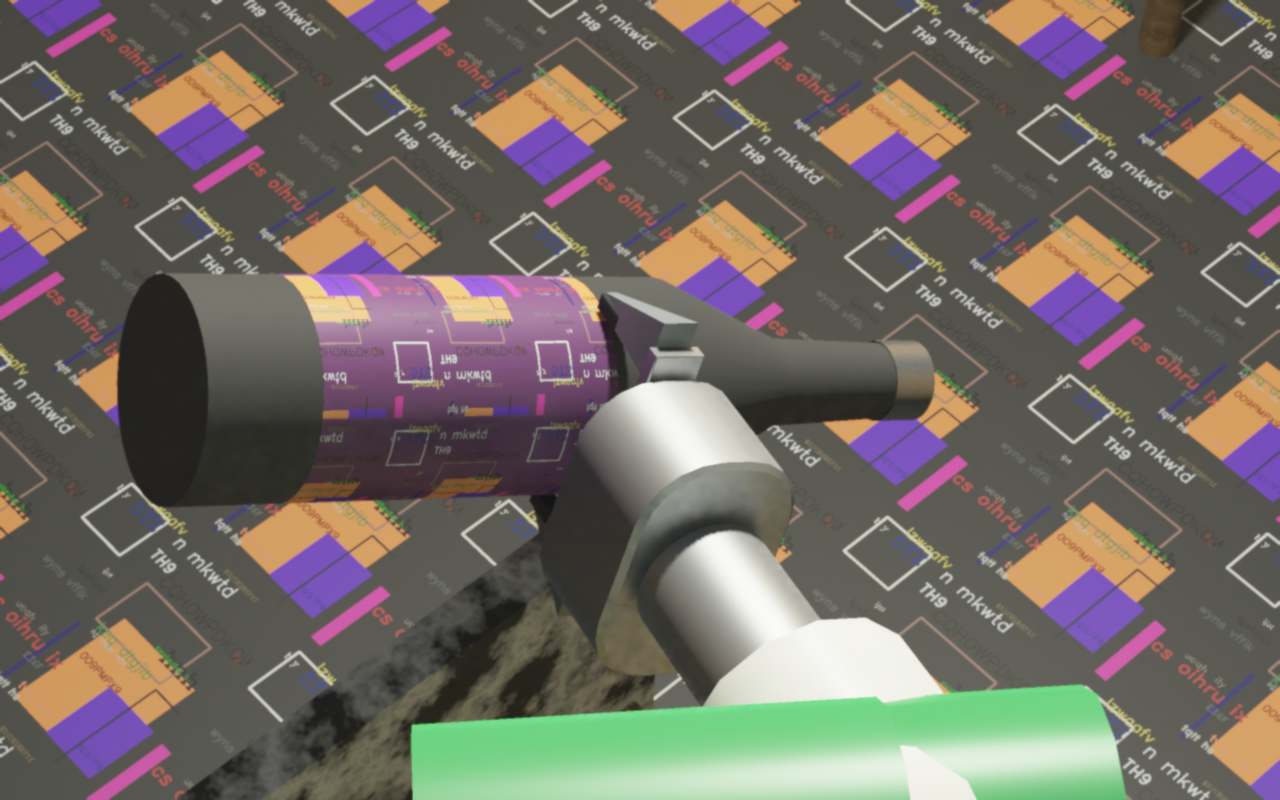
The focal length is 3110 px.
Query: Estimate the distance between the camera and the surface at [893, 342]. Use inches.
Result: 45.4 inches.
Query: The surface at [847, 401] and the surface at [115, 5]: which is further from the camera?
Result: The surface at [115, 5].
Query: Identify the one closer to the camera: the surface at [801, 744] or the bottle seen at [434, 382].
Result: The surface at [801, 744].
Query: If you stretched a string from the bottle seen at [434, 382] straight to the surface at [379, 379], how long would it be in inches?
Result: 0.8 inches.
